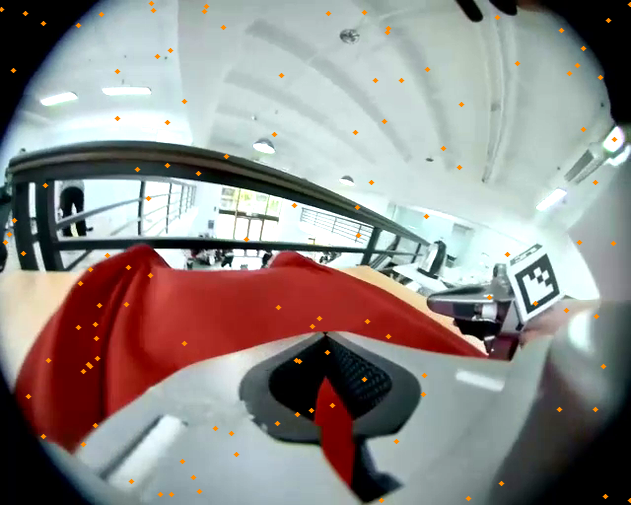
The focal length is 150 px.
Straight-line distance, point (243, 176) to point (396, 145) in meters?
The distance separating point (243, 176) and point (396, 145) is roughly 5.07 m.

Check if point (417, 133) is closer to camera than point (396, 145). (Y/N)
Y

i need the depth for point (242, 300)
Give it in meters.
Looking through the camera, point (242, 300) is about 0.22 m away.

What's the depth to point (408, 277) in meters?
Point (408, 277) appears at a camera distance of 0.69 m.

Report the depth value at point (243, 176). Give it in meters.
The camera is separated from point (243, 176) by 0.33 m.

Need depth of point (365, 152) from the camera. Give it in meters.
The z-distance from the camera to point (365, 152) is 4.35 m.

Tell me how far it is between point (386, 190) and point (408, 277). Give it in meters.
Taking depth into account, point (386, 190) and point (408, 277) are 5.65 m apart.

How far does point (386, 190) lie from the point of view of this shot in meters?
The depth of point (386, 190) is 5.19 m.

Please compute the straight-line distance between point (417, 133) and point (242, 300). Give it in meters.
In the real scene, point (417, 133) and point (242, 300) are separated by 4.81 m, point to point.

